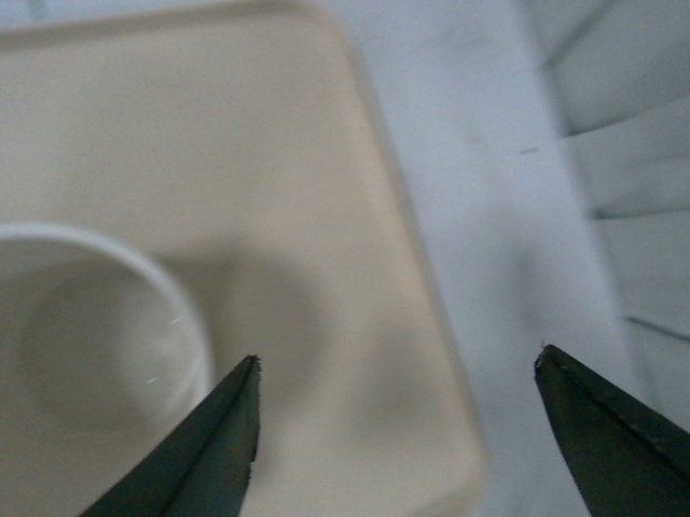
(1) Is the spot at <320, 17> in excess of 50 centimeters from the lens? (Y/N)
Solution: N
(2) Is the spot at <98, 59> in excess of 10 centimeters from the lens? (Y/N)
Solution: Y
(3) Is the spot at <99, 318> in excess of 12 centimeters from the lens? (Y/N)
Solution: Y
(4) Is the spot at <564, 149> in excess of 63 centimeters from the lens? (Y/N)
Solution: N
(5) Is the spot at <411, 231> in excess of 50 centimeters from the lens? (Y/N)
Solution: N
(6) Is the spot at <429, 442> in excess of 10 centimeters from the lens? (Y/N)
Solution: Y
